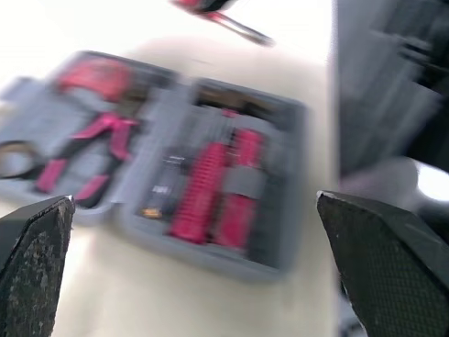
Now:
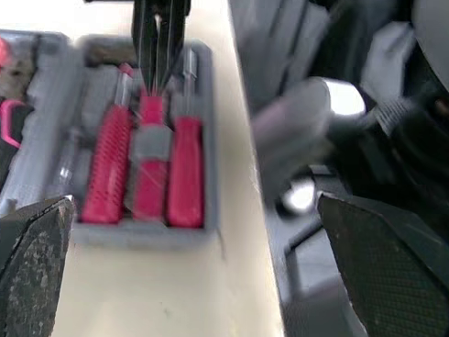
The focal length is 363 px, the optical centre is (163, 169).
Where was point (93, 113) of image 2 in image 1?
[194, 145]
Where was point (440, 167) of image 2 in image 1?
out of view
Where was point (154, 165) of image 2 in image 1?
[241, 201]
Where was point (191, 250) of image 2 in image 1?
[262, 287]
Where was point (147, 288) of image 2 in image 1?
[215, 310]
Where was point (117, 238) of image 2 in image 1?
[197, 257]
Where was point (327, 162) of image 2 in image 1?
hidden
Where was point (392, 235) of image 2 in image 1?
on the gripper
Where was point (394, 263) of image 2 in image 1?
on the gripper
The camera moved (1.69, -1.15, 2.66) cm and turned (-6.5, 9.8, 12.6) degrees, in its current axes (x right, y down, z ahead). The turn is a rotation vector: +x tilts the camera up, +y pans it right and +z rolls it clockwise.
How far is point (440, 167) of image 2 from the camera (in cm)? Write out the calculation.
Match in image 1: out of view, so can't triangulate
Estimated depth ≈ 26.5 cm
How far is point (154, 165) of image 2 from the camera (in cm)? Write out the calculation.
Match in image 1: (241, 201)
Lens distortion: small
Without the rotation = (241, 201) rotated by (6.5, -9.8, -12.6) degrees = (179, 149)
Parallax in x = 179 - 154 = 25 px
Pixels from centre = 179 - 163 = 16 px
Depth = (focal length × move right - pixels from centre × move ahead) / parallax = (363 × 1.69 - 16 × 2.66) / 25 = (613.47 - 42.56) / 25 = 570.91 / 25 = 22.8 cm
